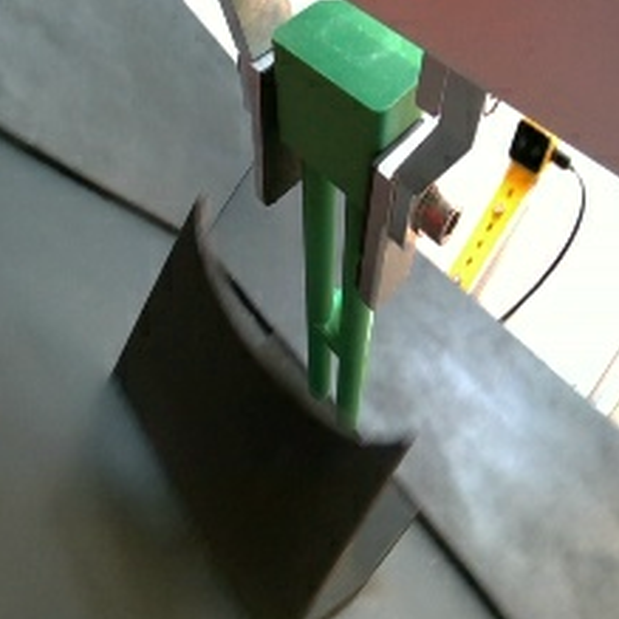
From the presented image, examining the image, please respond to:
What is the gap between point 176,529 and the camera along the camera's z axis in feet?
0.529

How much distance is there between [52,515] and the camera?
0.422 ft

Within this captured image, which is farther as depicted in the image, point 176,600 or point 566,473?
point 566,473

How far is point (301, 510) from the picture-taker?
0.492ft

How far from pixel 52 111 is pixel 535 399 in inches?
18.02

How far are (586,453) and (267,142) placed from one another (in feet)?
1.244

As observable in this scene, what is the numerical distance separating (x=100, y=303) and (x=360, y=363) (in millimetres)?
151

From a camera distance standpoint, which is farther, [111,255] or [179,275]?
[111,255]

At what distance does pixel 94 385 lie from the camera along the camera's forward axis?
0.188 metres

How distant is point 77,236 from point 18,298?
0.343ft

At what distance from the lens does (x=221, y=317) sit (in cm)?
17.8

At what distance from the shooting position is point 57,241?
264 millimetres

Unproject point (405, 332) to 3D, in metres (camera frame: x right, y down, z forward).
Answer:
(0.096, 0.017, 0.446)

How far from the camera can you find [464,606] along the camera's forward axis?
296mm

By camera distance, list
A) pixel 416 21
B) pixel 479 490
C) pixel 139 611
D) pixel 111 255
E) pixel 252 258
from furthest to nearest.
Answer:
1. pixel 252 258
2. pixel 479 490
3. pixel 111 255
4. pixel 139 611
5. pixel 416 21

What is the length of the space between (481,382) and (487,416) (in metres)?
0.029

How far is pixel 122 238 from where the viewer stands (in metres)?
0.350

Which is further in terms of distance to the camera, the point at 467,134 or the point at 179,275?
the point at 179,275

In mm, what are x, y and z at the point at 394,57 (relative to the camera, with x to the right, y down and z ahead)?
(23, -50, 119)

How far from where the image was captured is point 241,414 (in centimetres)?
16.7

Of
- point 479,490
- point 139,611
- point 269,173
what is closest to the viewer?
point 139,611

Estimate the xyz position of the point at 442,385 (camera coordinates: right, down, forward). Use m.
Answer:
(0.123, 0.053, 0.412)
